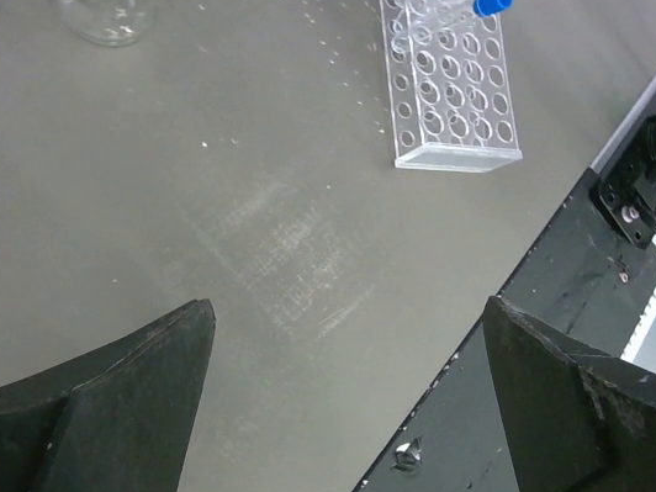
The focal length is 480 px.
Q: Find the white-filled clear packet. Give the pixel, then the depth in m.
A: I can't answer that: there isn't a white-filled clear packet in the photo.
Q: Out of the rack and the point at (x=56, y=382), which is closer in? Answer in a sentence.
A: The point at (x=56, y=382) is in front.
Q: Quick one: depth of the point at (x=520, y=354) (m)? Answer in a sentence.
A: Its depth is about 0.11 metres.
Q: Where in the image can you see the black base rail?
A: (x=534, y=361)
